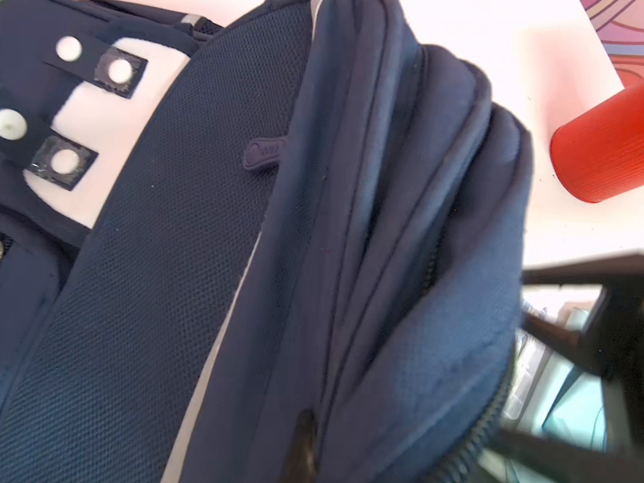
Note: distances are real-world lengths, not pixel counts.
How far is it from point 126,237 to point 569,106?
0.58 metres

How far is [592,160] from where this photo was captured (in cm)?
41.0

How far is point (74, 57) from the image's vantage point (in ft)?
0.90

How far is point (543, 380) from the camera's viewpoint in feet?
1.13

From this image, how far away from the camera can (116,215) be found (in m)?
0.18

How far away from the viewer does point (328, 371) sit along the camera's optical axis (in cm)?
8.9

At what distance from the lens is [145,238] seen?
16.7 cm

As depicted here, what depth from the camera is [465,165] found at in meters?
0.10

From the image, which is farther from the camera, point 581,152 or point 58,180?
point 581,152

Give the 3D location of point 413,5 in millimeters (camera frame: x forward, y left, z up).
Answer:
(452, -120, 292)

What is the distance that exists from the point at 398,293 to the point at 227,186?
102 mm

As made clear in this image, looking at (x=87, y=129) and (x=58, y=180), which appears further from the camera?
(x=87, y=129)

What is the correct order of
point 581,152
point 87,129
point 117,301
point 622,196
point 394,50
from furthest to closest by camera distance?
point 622,196, point 581,152, point 87,129, point 117,301, point 394,50

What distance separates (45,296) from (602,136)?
1.781 ft

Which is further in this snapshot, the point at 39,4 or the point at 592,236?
the point at 592,236

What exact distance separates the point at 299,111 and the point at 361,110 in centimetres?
3.2

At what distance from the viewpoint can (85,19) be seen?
0.29 metres

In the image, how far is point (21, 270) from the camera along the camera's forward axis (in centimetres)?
20.7

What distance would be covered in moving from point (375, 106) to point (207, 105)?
0.11 meters

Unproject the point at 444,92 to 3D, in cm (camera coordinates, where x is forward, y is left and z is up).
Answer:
(10.1, -3.6, 4.1)

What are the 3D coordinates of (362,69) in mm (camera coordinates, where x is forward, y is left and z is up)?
(108, -13, 51)

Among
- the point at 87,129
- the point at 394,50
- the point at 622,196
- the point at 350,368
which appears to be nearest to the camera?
the point at 350,368

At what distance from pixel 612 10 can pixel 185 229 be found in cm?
77.8
